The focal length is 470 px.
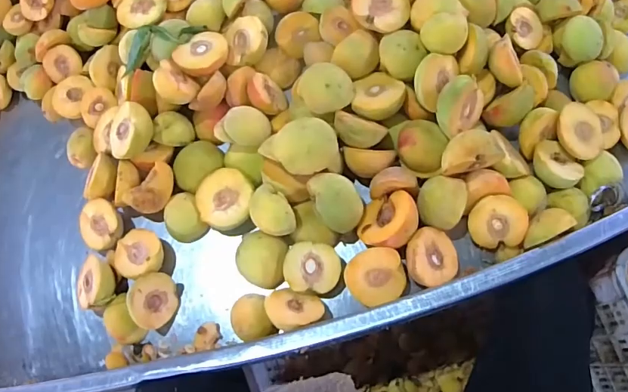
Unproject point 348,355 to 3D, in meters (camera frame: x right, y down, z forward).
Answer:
(0.056, 0.268, 0.742)

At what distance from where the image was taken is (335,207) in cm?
47.6

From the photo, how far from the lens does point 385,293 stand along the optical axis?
47.7cm

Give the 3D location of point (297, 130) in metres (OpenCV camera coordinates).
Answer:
(-0.018, -0.068, 0.482)

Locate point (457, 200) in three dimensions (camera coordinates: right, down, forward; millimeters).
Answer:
(149, 6, 469)

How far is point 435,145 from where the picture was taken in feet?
1.61

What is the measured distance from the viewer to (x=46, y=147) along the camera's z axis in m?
0.63

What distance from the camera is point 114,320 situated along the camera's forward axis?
49.2 centimetres

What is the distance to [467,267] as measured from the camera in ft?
1.65

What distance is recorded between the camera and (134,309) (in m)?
0.47

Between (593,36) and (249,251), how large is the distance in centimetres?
50.1

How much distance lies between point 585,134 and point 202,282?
489 millimetres

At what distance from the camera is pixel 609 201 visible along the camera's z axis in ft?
1.50

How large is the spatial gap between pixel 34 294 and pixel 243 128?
373mm

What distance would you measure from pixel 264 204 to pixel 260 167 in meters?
0.06

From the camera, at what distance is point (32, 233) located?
1.914 ft
